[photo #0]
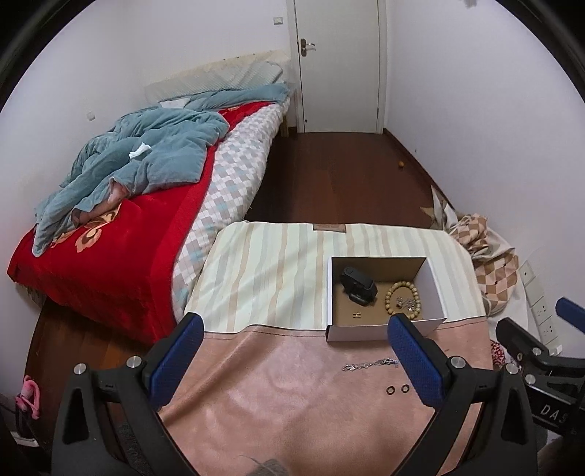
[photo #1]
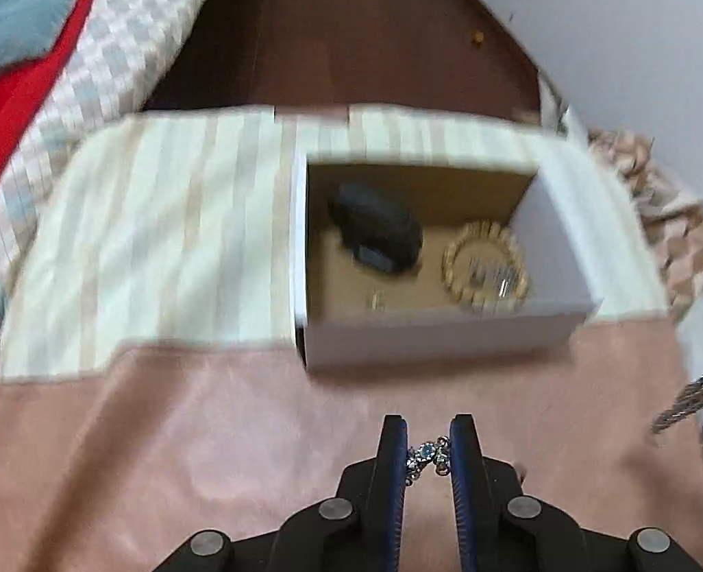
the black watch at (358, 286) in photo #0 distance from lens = 34.6 cm
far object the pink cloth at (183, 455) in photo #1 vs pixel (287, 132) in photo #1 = pixel (287, 132) in photo #1
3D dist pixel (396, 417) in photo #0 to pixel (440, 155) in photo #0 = 147.9 cm
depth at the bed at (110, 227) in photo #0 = 48.9 cm
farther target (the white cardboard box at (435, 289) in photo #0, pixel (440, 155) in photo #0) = pixel (440, 155) in photo #0
